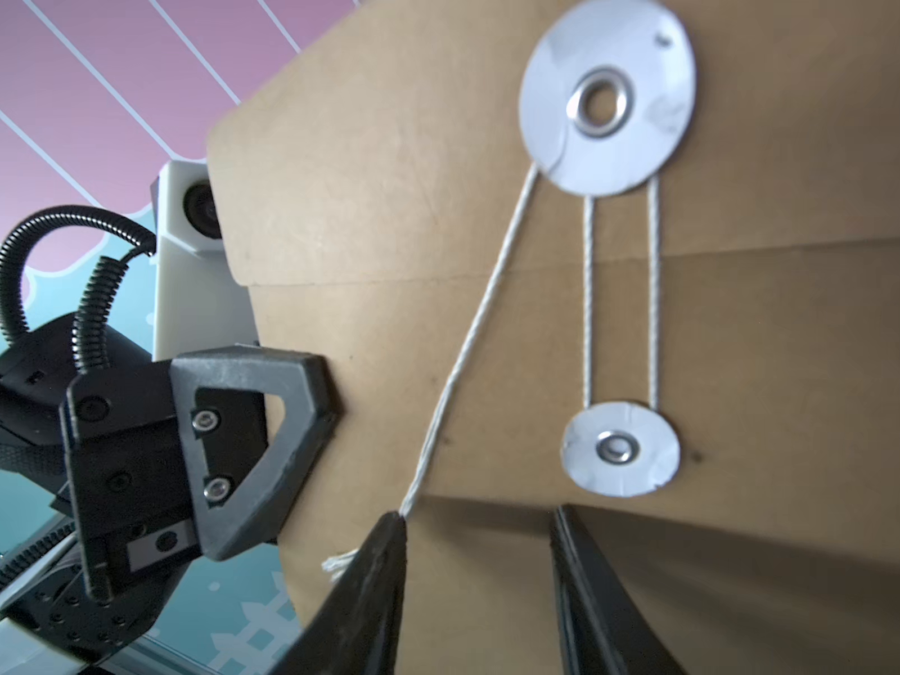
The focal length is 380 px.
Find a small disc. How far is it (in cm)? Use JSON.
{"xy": [615, 48], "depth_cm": 5.2}
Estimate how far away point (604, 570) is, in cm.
7.5
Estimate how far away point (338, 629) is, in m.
0.06
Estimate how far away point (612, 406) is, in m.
0.07
